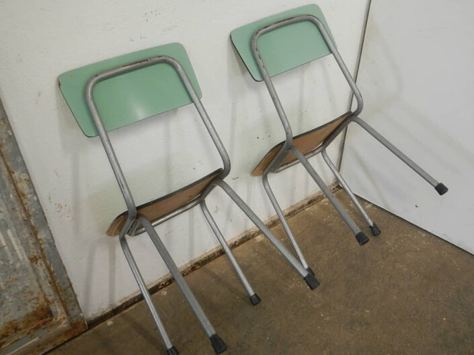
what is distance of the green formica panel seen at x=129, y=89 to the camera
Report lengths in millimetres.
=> About 1485 millimetres from the camera.
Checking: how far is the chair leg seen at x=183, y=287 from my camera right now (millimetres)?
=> About 1334 millimetres from the camera.
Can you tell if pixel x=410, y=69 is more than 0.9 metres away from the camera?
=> Yes.
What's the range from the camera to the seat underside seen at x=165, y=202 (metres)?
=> Somewhere near 1.55 metres.
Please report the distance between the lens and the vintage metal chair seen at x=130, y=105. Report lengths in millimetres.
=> It's about 1488 millimetres away.
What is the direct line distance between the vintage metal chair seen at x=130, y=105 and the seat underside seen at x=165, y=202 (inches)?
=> Somewhere around 10 inches.
